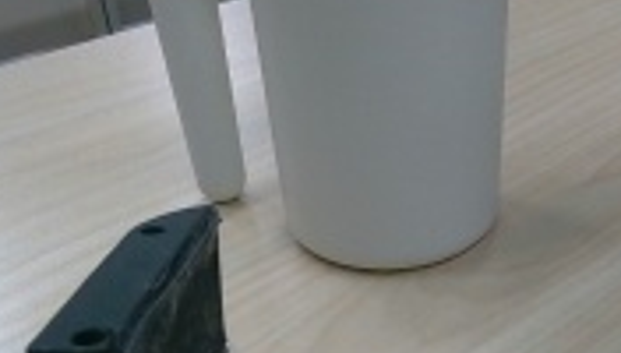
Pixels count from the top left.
- depth of the point at [502, 30]
Say it as you would aloud.
- Twenty-one centimetres
- Please verify whether the lens is less than 40 centimetres from the point at [33, 280].
- Yes
- What is the direct line distance between the point at [336, 107] and the point at [195, 100]? Say it as you would aloud.
- Seven centimetres
- Is it the case that the point at [33, 40] is closer to the camera than the point at [195, 100]?
- No
- Can you tell how far the point at [365, 192] is from the camera? Say it as you would aloud.
- Twenty-two centimetres
- How far is the point at [336, 107] from me, looking through this camera? Say it as you would aloud.
- Twenty-one centimetres
